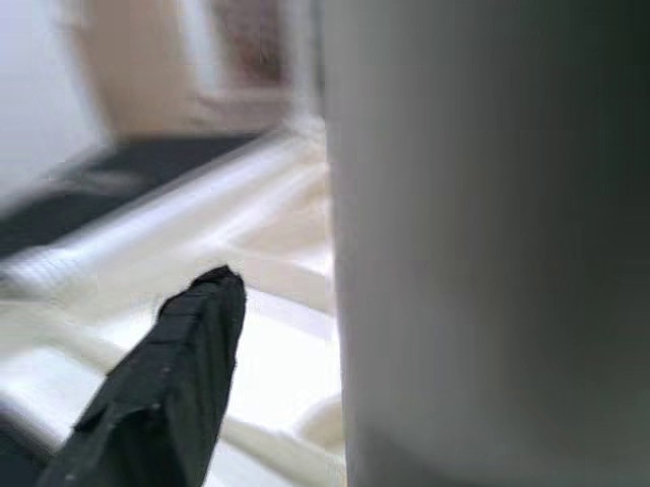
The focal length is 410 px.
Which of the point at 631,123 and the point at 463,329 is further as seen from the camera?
the point at 463,329

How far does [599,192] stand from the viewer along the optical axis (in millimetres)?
41

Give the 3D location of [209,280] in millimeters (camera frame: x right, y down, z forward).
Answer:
(-27, 9, 93)

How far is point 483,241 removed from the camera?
5.0 centimetres

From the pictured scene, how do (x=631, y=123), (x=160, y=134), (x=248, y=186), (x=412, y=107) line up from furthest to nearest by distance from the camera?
(x=160, y=134), (x=248, y=186), (x=412, y=107), (x=631, y=123)

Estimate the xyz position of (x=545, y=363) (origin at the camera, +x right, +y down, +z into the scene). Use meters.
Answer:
(0.026, 0.015, 0.049)

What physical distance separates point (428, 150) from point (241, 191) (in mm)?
350

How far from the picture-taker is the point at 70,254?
12.89 inches

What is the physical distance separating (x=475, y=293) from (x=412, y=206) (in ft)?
0.051

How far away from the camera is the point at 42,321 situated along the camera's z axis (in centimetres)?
26.6

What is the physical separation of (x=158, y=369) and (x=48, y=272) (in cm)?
30.2

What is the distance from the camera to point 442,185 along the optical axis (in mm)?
54

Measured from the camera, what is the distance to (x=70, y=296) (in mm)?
284

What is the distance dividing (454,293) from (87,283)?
1.003ft

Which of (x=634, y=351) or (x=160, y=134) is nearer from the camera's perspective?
(x=634, y=351)

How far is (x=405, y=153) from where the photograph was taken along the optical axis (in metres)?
0.061

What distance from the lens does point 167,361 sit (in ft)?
0.216

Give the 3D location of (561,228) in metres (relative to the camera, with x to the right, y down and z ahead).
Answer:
(0.025, -0.001, 0.043)

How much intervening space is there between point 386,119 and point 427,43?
1.2 centimetres

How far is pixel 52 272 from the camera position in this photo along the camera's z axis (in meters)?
0.305

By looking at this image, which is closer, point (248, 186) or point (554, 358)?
point (554, 358)

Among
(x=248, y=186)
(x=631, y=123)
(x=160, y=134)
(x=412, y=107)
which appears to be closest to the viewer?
(x=631, y=123)
